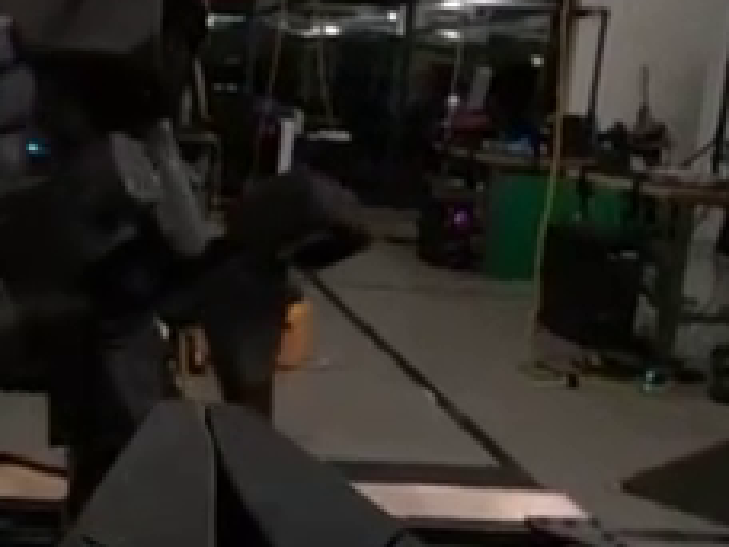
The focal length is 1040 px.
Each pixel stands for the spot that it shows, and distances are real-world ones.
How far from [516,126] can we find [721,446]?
2.294m

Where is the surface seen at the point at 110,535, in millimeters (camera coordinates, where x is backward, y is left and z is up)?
(-73, 18, -19)

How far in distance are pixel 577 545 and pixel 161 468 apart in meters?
0.760

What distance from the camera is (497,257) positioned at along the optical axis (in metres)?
5.756

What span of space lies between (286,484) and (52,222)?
367 millimetres

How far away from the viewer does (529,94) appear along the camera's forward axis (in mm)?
5701

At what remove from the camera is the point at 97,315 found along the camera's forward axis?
444 mm

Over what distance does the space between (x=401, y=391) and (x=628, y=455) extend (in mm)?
797

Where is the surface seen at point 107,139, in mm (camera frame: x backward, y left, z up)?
(-423, 106, 56)

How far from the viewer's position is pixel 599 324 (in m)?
4.959

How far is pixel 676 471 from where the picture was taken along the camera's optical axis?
358.2 cm

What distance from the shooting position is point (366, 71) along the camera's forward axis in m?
5.671

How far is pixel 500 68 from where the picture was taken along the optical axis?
5682 millimetres

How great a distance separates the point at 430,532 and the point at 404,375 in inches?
135.81

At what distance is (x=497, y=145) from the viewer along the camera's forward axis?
565.0cm

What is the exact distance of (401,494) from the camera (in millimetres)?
886

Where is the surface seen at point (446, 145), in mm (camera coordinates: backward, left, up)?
(-5733, -390, 668)
